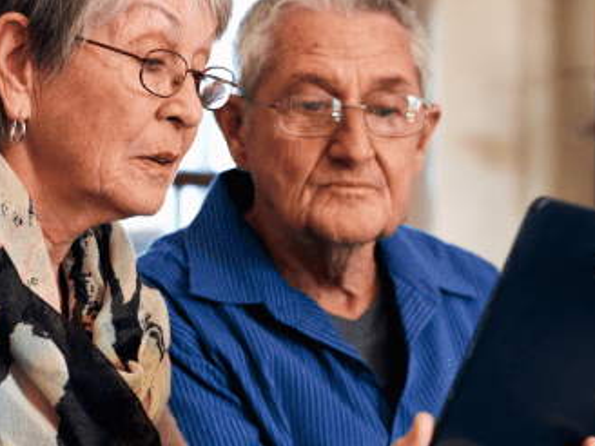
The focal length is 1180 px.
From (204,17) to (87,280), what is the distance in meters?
0.31

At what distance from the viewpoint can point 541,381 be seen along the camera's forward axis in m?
0.96

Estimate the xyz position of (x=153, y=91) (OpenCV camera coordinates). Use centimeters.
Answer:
(-15, -13, 119)

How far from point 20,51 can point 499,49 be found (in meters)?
2.37

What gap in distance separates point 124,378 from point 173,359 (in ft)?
0.88

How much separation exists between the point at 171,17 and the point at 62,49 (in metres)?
0.12

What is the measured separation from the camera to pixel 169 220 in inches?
113

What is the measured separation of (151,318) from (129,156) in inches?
8.6

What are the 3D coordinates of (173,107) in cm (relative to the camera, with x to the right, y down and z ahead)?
(-13, -12, 121)

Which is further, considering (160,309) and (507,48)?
(507,48)

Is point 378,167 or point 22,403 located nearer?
point 22,403

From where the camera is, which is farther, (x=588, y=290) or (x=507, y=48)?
(x=507, y=48)

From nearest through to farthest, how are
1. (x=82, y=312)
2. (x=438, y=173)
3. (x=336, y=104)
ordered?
(x=82, y=312)
(x=336, y=104)
(x=438, y=173)

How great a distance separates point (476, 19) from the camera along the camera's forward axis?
333 centimetres

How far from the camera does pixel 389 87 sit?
63.9 inches

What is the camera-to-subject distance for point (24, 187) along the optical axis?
1168 mm

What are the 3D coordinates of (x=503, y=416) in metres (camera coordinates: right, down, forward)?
(0.16, 0.15, 0.93)

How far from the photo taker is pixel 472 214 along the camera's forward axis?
330cm

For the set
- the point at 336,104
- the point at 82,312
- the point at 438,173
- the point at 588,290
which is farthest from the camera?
the point at 438,173

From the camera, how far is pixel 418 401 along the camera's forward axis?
4.99 ft

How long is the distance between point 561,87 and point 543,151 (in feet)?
0.64

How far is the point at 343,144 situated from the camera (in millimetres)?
1570

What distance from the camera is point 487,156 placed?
11.0ft
